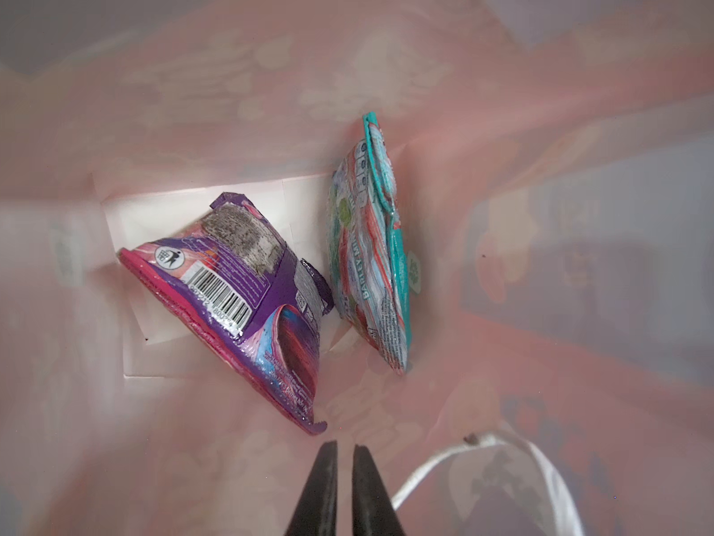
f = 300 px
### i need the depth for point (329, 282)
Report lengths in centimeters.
Approximately 27.8cm.

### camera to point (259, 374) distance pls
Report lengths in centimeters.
Close to 16.9cm.

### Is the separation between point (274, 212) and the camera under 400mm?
yes

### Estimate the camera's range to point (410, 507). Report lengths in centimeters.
Around 18.0cm.

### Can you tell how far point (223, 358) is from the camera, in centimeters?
15.9cm.

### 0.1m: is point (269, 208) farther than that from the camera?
yes

